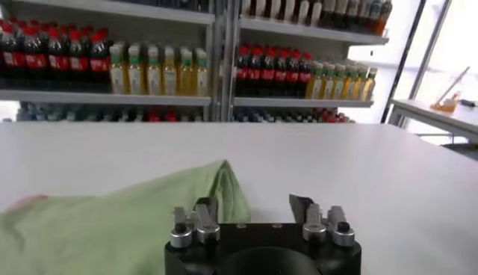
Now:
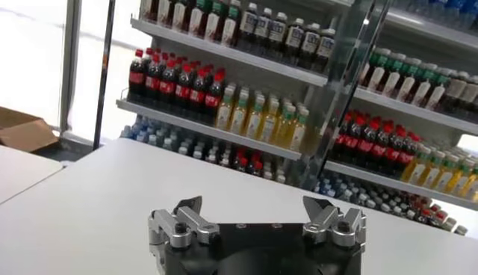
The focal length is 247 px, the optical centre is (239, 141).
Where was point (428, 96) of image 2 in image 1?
[310, 14]
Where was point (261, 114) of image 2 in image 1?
[158, 68]
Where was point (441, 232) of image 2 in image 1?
[327, 126]
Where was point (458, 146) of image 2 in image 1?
[348, 57]
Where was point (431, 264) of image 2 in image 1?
[313, 149]
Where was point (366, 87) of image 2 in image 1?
[254, 16]
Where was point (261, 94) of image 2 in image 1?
[153, 46]
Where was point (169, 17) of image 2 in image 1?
out of view
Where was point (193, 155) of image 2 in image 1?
hidden
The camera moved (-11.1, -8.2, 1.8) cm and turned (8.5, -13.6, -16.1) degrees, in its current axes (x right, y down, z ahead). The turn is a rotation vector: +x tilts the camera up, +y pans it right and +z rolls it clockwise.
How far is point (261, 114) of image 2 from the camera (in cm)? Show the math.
Match in image 1: (158, 68)
Lens distortion: small
Without the rotation = (158, 68) rotated by (-8.5, 13.6, 16.1) degrees = (237, 98)
Parallax in x = 237 - 261 = -24 px
Pixels from centre = 237 - 239 = -2 px
Depth = (focal length * move right - pixels from centre * move ahead) / parallax = (247 * (-11.1) - (-2) * 1.8) / (-24) = (-2741.7 - (-3.6)) / (-24) = -2738.1 / (-24) = 114.1 cm
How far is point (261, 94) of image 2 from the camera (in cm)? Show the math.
Match in image 1: (153, 46)
Lens distortion: small
Without the rotation = (153, 46) rotated by (-8.5, 13.6, 16.1) degrees = (238, 78)
Parallax in x = 238 - 261 = -23 px
Pixels from centre = 238 - 239 = -1 px
Depth = (focal length * move right - pixels from centre * move ahead) / parallax = (247 * (-11.1) - (-1) * 1.8) / (-23) = (-2741.7 - (-1.8)) / (-23) = -2739.9 / (-23) = 119.1 cm
